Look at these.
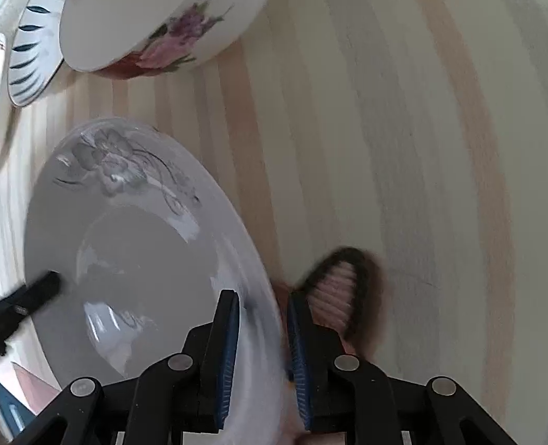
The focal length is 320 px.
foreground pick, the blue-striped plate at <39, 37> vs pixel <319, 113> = pixel <319, 113>
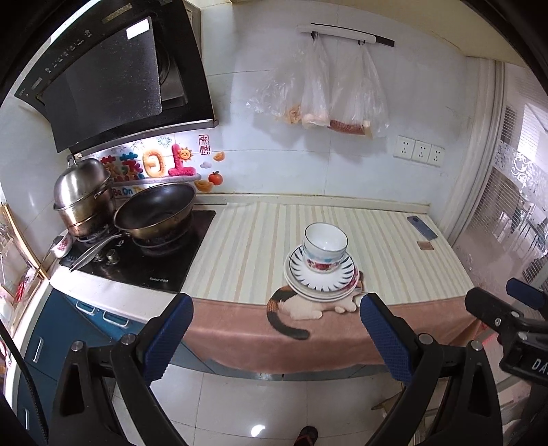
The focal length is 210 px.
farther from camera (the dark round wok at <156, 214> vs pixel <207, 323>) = the dark round wok at <156, 214>
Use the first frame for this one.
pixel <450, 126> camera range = 10 centimetres
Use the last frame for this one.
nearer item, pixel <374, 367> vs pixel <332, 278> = pixel <332, 278>
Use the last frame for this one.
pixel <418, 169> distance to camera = 71 centimetres
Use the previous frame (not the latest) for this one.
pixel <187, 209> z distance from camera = 14 centimetres
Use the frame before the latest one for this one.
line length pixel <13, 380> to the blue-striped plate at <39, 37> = 48 centimetres
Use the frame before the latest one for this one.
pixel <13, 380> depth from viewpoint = 33 centimetres
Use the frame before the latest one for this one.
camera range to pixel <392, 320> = 11 centimetres
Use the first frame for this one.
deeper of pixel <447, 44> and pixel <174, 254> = pixel <174, 254>
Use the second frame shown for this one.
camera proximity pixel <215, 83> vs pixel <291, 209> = pixel <215, 83>
